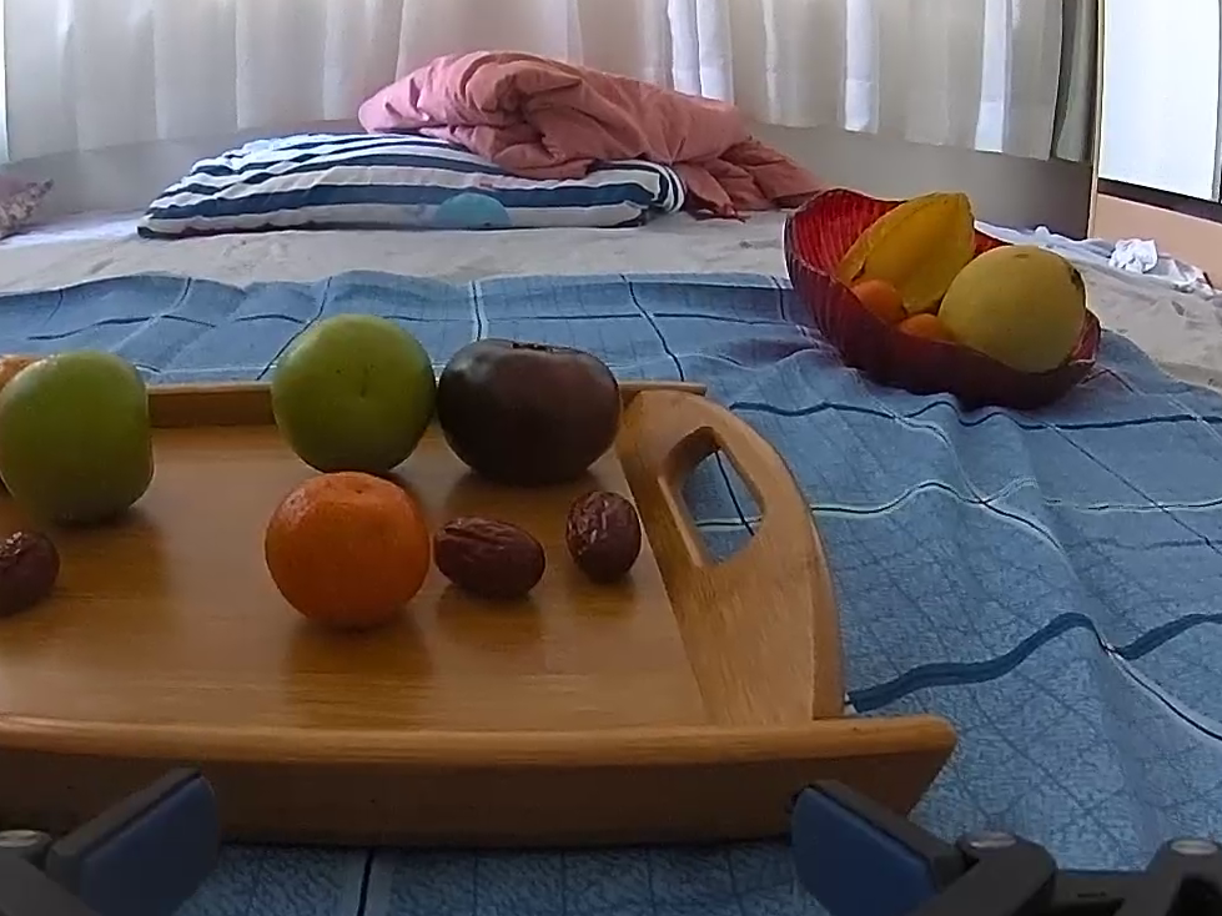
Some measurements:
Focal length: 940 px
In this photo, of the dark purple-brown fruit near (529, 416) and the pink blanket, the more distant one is the pink blanket.
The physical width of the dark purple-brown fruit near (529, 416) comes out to 6.2 centimetres.
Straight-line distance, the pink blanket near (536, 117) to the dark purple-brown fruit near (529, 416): 93.3 centimetres.
